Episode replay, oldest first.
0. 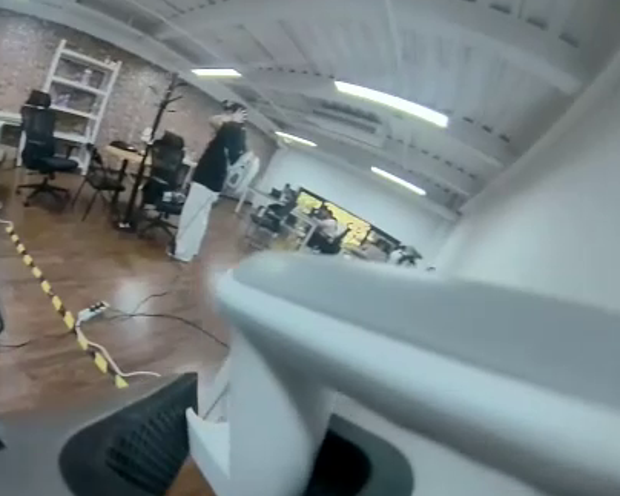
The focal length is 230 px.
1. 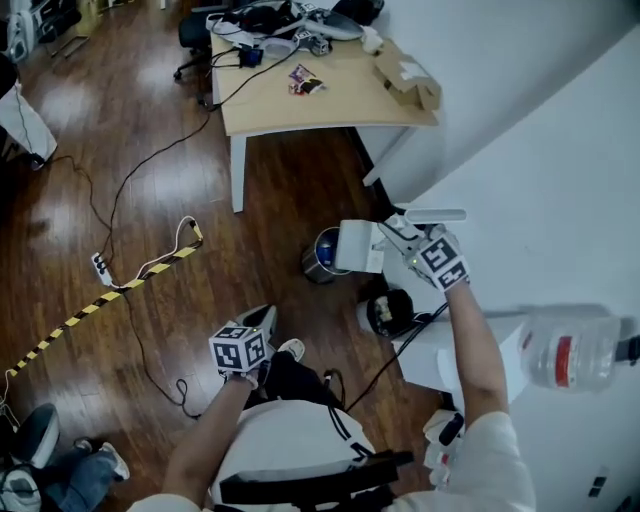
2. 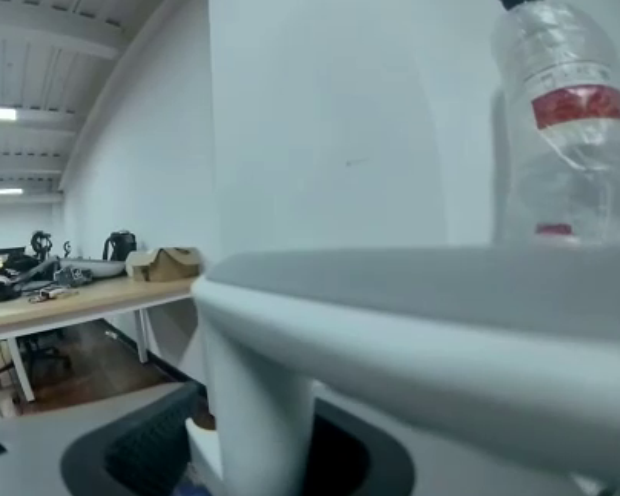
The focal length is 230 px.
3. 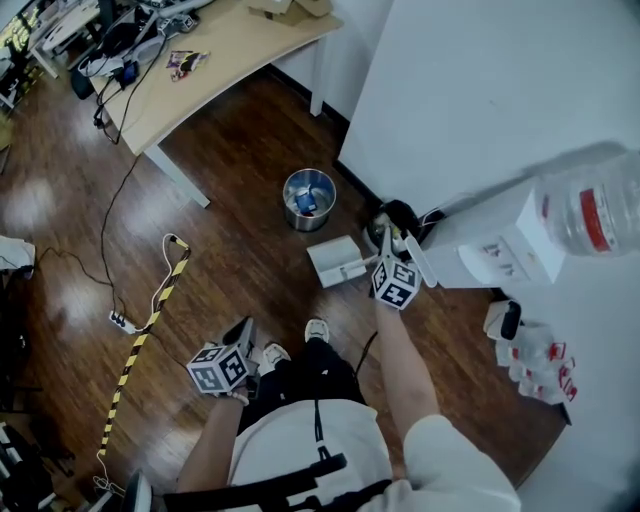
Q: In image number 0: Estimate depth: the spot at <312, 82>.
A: The spot at <312, 82> sits about 364 cm away.
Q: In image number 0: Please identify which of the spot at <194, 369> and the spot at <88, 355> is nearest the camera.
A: Looks like the spot at <88, 355>.
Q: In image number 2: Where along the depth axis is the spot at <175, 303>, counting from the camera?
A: 115 cm or so.
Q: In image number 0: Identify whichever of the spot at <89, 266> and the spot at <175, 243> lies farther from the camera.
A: the spot at <175, 243>
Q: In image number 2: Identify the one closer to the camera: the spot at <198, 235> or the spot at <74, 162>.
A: Looks like the spot at <198, 235>.
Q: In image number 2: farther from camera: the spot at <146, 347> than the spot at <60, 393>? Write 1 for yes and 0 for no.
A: 1
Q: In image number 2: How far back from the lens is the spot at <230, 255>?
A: 60 cm from the camera.
